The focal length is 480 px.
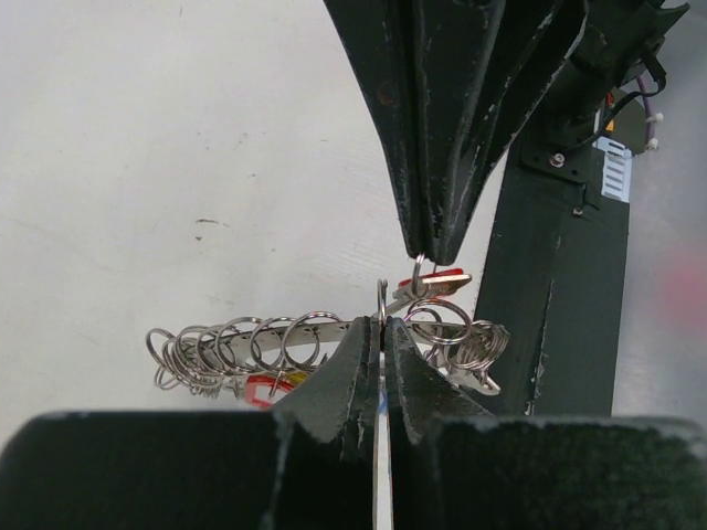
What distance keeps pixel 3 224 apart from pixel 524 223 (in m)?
0.427

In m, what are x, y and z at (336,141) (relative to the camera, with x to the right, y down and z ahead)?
(-0.015, -0.113, 0.444)

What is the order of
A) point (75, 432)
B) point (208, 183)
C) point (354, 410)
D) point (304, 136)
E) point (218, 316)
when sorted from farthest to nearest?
point (304, 136)
point (208, 183)
point (218, 316)
point (354, 410)
point (75, 432)

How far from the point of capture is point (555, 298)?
408 millimetres

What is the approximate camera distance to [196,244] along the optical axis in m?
0.393

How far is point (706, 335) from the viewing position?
0.410 m

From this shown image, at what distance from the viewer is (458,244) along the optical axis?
0.475ft

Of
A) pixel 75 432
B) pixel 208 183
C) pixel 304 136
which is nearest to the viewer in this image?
pixel 75 432

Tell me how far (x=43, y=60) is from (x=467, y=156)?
0.462 m

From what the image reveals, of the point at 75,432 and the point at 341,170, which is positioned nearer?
the point at 75,432

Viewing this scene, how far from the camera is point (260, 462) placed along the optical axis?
33mm

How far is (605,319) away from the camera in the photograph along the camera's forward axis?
405 mm

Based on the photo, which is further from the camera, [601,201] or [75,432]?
[601,201]

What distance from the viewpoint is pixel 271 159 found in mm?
431

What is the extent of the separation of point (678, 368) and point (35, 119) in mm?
590

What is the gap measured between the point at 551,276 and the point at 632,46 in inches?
7.81

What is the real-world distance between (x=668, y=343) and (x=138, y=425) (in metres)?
0.476

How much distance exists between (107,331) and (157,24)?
0.982 feet

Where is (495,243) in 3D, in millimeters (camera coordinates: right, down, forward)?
(127, -19, 422)

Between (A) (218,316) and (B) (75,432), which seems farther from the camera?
(A) (218,316)

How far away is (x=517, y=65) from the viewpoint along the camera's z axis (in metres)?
0.125

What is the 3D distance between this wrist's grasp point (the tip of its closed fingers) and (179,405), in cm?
25.1

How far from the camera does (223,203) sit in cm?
41.0

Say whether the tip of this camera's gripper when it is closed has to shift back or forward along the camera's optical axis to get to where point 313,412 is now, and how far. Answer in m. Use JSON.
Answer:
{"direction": "back", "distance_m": 0.072}

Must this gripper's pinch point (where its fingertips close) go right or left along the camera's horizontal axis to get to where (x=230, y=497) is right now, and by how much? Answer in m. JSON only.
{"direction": "left", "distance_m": 0.017}

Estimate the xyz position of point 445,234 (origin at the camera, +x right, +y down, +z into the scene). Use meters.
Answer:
(0.026, -0.009, 0.135)

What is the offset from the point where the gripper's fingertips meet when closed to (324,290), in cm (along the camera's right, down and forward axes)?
(-3.2, 0.1, 24.1)
